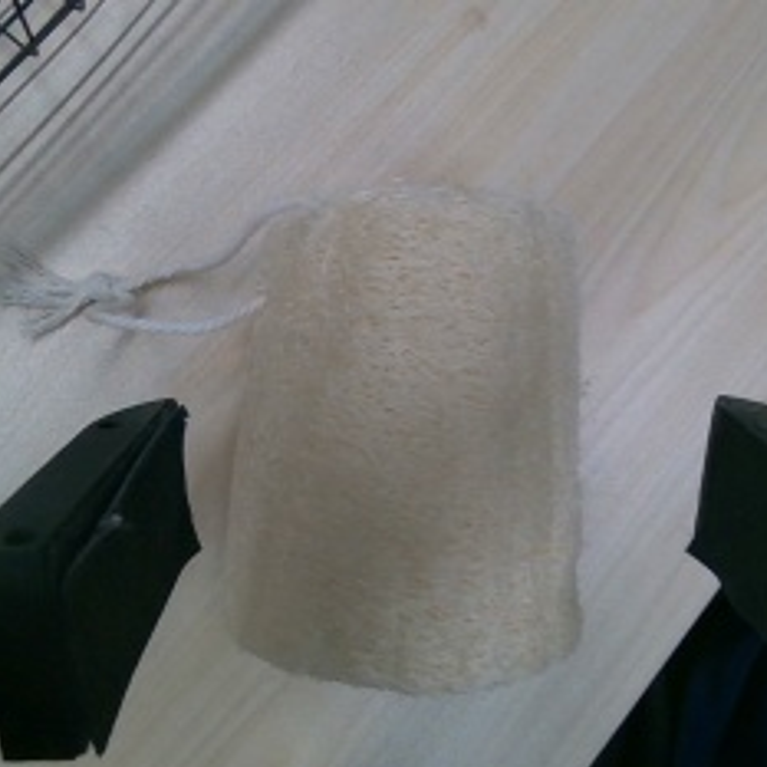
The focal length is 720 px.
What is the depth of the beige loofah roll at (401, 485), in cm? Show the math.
Actual size ≈ 7.7 cm
Endpoints: (401, 189), (401, 689)
Size in the image = 689 - 189 = 500 px
Depth = focal length × actual size / size in the image = 720 × 7.7 / 500 = 11.1 cm
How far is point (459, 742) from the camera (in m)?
0.179
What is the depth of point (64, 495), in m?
0.072
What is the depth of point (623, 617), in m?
0.190
